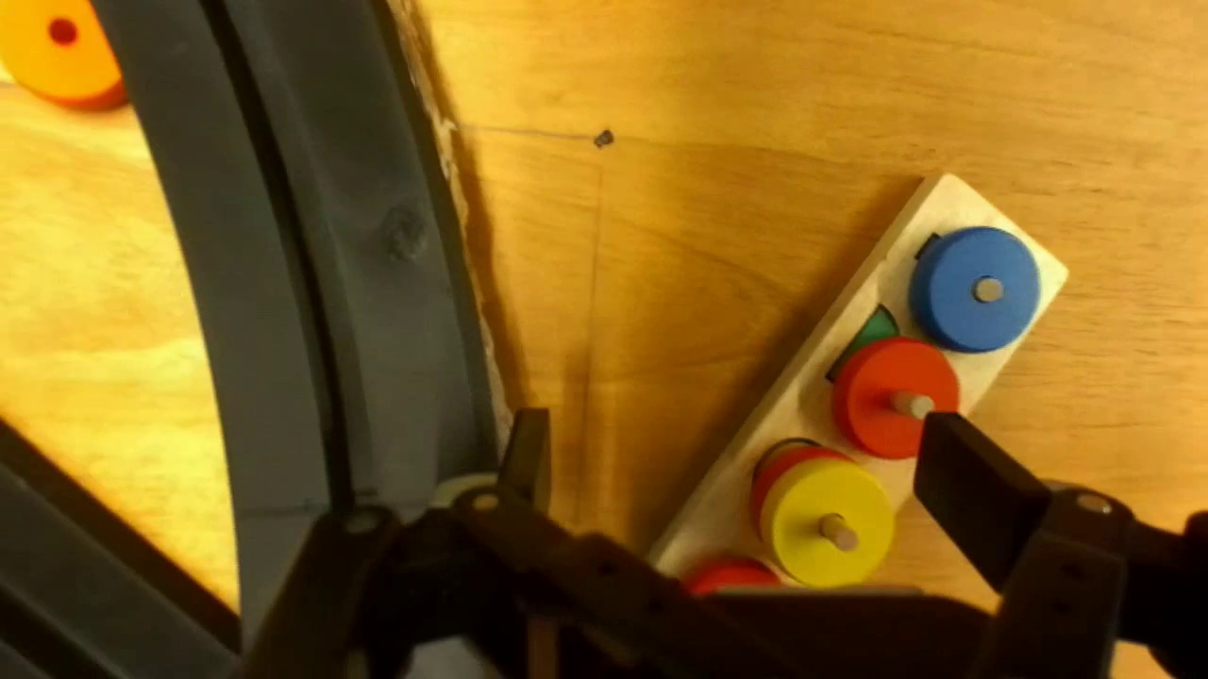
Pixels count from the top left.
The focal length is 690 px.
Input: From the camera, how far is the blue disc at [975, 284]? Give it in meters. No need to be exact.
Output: Depth: 0.20 meters.
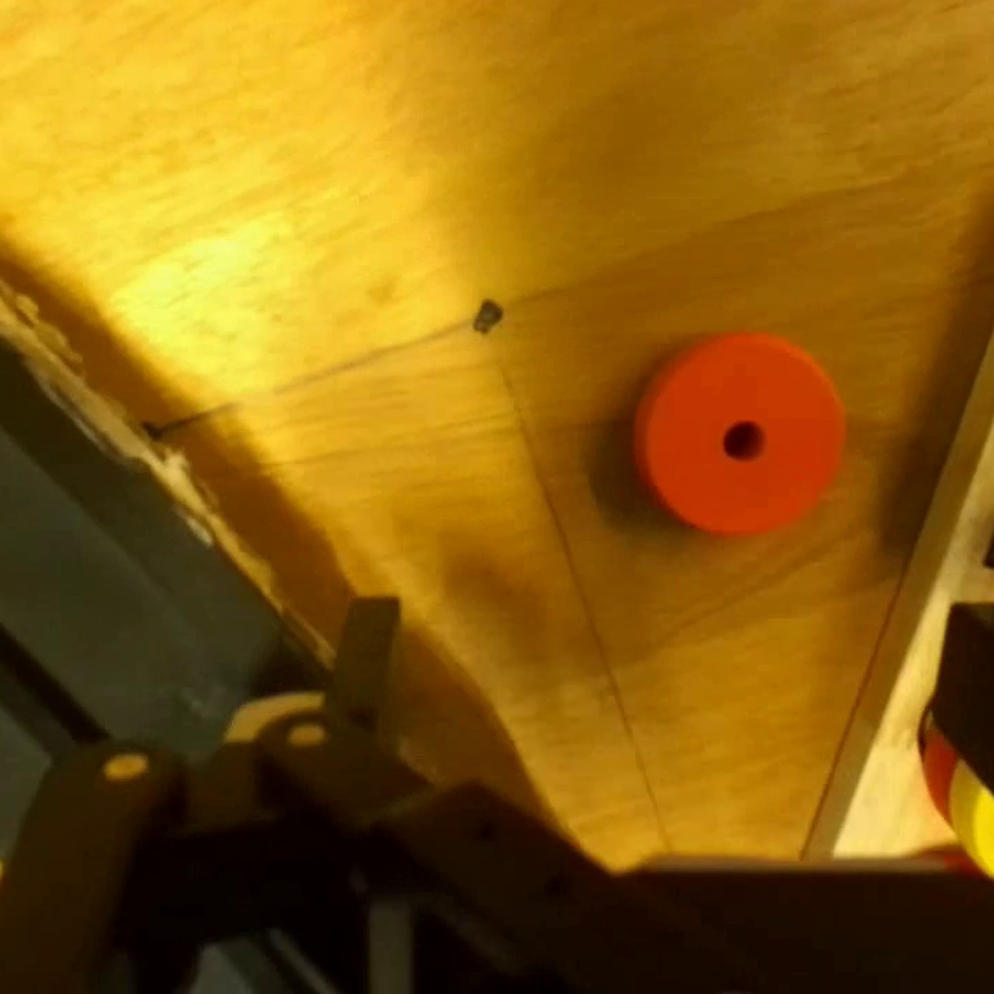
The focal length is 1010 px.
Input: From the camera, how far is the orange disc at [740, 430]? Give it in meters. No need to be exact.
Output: Depth: 0.18 meters.
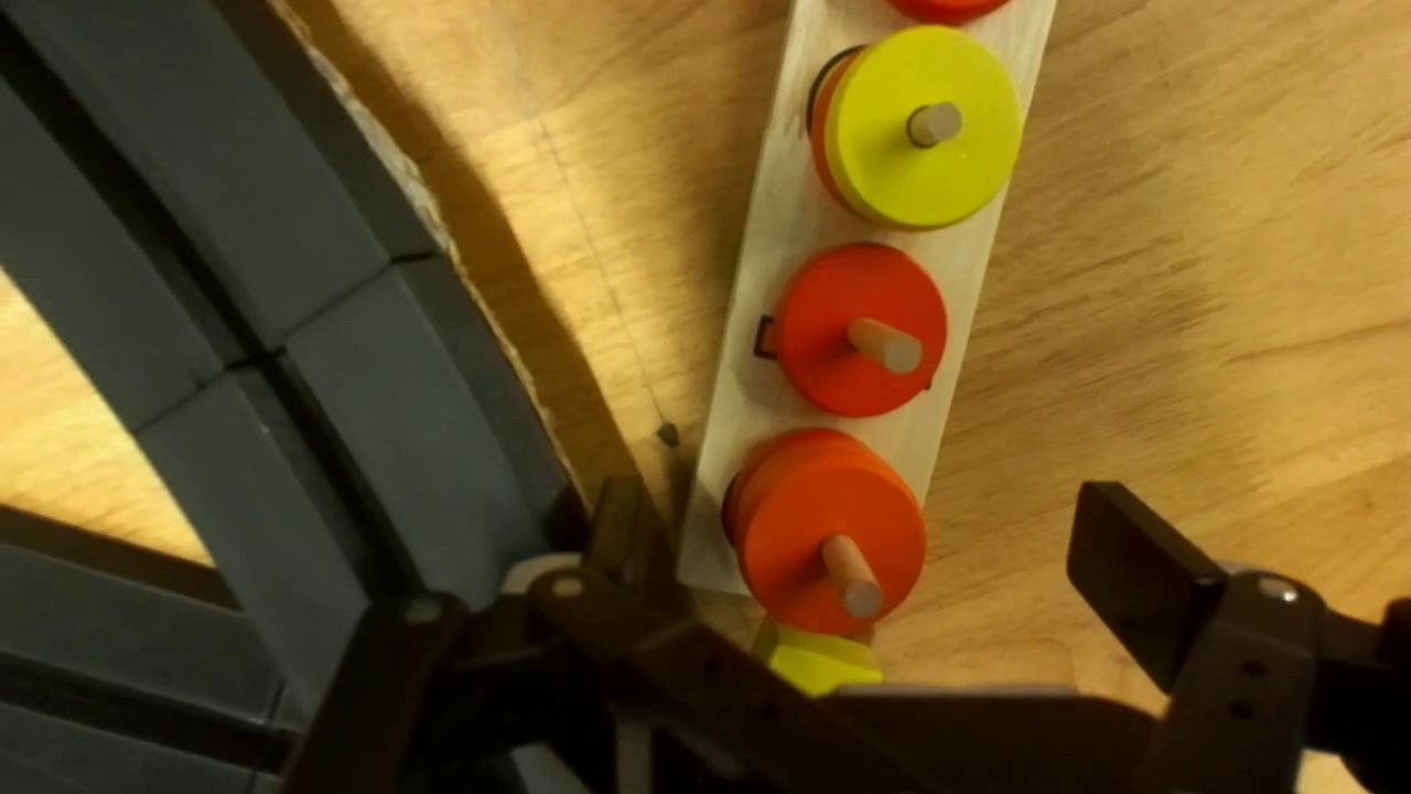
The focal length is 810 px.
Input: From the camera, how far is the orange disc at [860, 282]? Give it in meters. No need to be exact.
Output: Depth: 0.17 meters.
